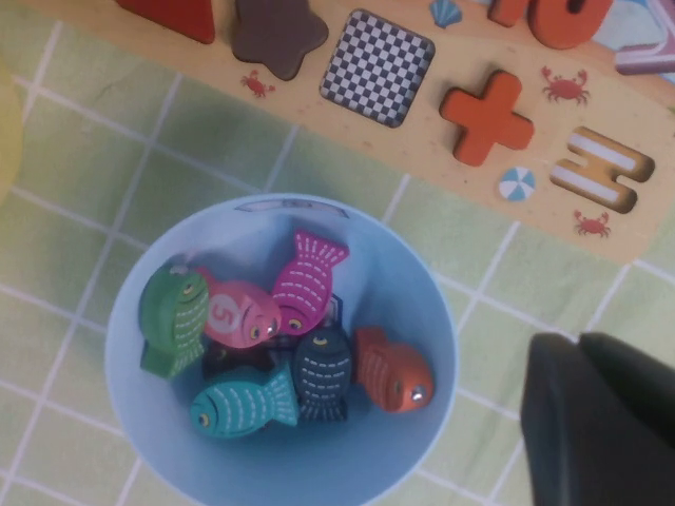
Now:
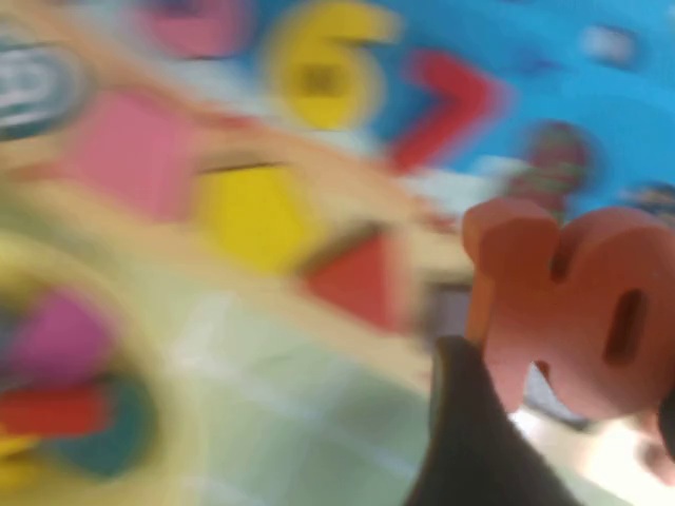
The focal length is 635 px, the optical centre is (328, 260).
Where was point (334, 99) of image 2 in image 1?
out of view
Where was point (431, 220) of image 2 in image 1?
out of view
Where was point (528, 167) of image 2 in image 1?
out of view
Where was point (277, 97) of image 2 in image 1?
out of view
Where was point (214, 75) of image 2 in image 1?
out of view
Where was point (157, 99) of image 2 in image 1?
out of view
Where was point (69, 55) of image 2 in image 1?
out of view
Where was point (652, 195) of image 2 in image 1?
out of view
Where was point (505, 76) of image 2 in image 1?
out of view
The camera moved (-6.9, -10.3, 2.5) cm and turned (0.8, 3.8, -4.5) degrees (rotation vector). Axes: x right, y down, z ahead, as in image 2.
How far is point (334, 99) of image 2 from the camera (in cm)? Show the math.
Same point in image 1: out of view, so can't triangulate
Estimated depth ~ 19.5 cm
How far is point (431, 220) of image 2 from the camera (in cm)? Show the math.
Same point in image 1: out of view, so can't triangulate
Estimated depth ~ 20.4 cm
